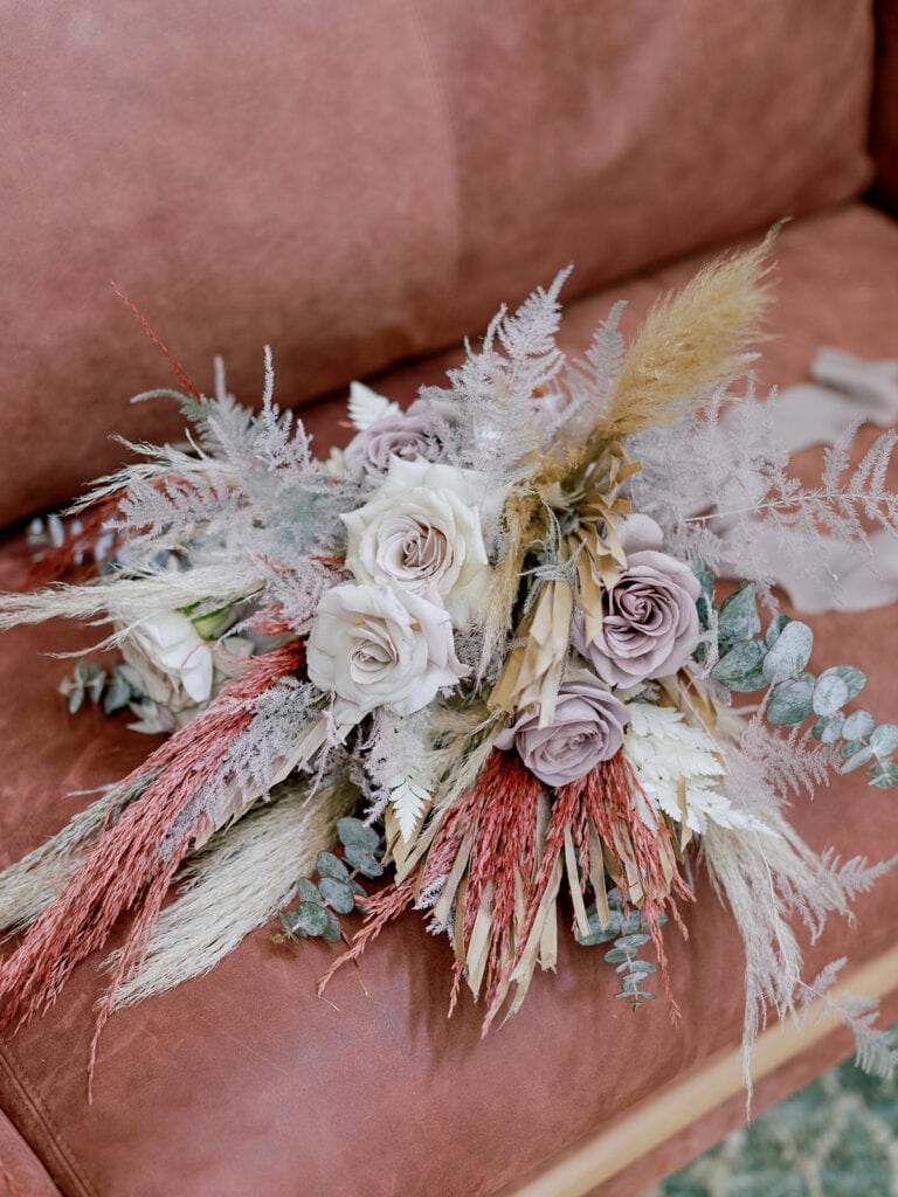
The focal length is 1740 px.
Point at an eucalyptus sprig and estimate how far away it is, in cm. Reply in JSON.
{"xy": [334, 885], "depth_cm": 79.0}
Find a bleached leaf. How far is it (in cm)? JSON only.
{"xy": [682, 769], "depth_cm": 78.0}
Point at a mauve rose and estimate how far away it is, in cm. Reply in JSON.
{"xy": [643, 611], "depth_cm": 76.0}
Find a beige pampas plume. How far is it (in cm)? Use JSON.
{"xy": [239, 885], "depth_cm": 79.2}
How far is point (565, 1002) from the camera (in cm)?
80.4
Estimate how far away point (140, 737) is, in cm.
86.7
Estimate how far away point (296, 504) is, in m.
0.807
